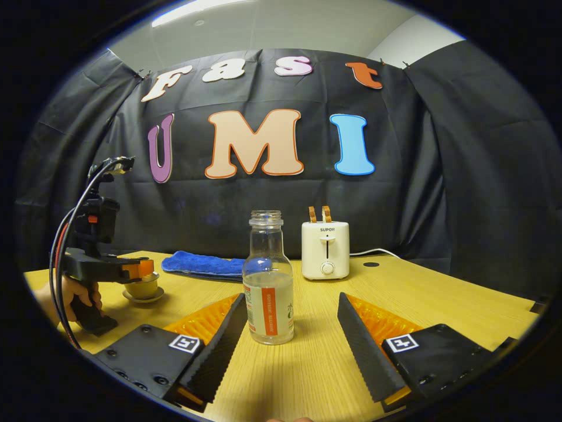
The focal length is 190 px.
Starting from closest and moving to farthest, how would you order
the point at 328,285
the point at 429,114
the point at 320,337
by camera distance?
the point at 320,337, the point at 328,285, the point at 429,114

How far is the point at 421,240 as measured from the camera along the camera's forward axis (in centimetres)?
67.3

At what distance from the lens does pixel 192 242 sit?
75.0cm

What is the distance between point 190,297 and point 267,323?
259 millimetres

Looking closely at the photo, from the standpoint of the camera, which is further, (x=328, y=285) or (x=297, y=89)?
(x=297, y=89)

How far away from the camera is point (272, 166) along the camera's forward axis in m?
0.728

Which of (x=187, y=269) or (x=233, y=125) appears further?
(x=233, y=125)

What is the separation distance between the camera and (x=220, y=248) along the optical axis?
2.459 feet

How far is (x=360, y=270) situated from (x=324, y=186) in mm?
385

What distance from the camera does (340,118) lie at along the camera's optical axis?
0.717 m

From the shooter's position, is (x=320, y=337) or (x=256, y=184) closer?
(x=320, y=337)

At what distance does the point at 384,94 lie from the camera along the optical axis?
0.705 m

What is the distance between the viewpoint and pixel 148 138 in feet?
2.456

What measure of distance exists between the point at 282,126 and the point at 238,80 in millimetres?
438

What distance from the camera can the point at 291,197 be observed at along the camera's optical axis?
2.397ft

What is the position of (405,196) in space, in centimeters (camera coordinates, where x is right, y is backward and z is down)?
(55.2, -69.7, -8.0)

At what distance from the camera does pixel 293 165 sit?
2.375 ft

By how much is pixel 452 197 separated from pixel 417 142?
342mm

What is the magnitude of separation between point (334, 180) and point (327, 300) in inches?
20.70

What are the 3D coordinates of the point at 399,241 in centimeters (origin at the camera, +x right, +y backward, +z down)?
(52.0, -69.6, 15.2)

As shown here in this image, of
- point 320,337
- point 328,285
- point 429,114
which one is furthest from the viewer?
point 429,114

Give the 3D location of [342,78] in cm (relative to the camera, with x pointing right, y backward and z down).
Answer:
(30.9, -72.4, -80.6)

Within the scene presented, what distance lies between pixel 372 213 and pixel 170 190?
889 mm
